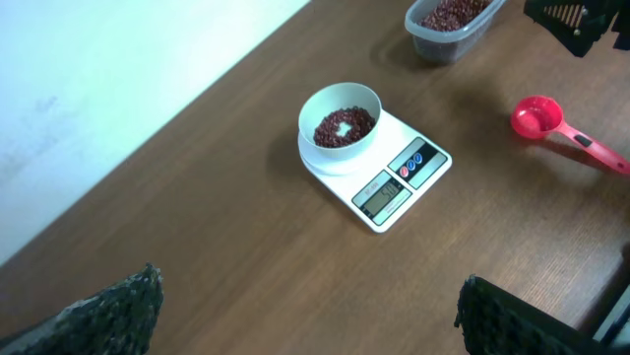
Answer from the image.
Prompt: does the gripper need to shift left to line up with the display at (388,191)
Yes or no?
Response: No.

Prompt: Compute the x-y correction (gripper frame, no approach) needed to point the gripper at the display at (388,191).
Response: You'd move 10.2cm to the right and 14.2cm down.

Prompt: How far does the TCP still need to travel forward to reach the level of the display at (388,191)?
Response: That'd be 32.3cm.

